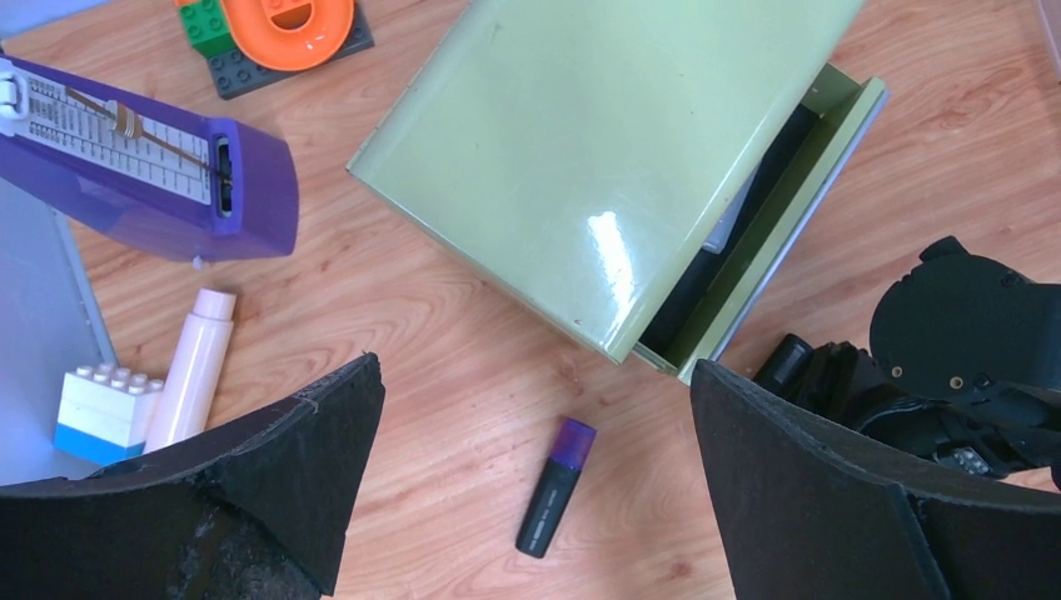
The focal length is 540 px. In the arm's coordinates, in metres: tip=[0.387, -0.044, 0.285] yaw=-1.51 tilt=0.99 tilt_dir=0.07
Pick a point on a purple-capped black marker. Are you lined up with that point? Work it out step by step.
Purple-capped black marker: pixel (562, 471)
Where the gripper would land if lowered straight down: (543, 362)
Offset right in the image ≈ 0.015 m
Offset up in the image ≈ -0.080 m
Image right, in the arm's axes = (cos(yaw), sin(yaw)) = (cos(-1.51), sin(-1.51)) = (0.061, -0.998)
Image up, in the arm's axes = (-sin(yaw), cos(yaw)) = (0.998, 0.061)
Move = offset right * image right + offset up * image up = 0.015 * (0.061, -0.998) + (-0.080) * (0.998, 0.061) = (-0.079, -0.020) m
Target = tip + move = (0.387, -0.044) + (-0.079, -0.020) = (0.308, -0.064) m
Distance to move = sqrt((-0.079)^2 + (-0.020)^2) = 0.081 m
Lined up (within 0.02 m)? 0.081 >= 0.02, so no
